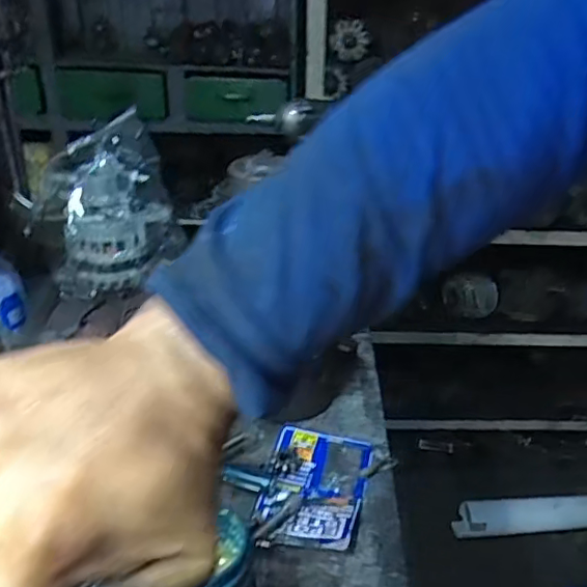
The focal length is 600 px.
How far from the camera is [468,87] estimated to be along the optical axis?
246 millimetres

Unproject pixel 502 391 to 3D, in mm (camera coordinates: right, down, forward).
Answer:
(759, 355, 2162)

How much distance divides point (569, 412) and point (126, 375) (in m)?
2.244

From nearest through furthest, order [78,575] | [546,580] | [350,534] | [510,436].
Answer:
[78,575] → [350,534] → [546,580] → [510,436]

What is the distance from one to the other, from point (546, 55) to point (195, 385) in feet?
0.636

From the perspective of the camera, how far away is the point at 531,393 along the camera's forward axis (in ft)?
7.100

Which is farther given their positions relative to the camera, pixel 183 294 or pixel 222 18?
pixel 222 18

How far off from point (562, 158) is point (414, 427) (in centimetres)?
165.9

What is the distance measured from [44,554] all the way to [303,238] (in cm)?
13.7

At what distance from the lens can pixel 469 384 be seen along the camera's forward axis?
2.152 meters

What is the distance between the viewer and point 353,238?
0.238 m

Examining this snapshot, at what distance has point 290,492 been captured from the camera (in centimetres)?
67.8

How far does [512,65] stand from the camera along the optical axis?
0.246 metres

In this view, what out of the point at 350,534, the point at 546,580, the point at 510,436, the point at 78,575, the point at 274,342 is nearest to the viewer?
the point at 78,575

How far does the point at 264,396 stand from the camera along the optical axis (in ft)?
0.798

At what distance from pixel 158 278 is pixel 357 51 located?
47.35 inches

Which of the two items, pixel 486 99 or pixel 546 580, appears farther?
pixel 546 580

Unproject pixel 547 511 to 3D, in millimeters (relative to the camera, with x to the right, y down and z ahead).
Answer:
(693, 596, 1628)

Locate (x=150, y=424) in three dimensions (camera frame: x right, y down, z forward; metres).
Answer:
(-0.052, 0.048, 0.223)

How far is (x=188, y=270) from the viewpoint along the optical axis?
0.244 metres

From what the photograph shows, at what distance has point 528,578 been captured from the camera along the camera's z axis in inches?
59.79
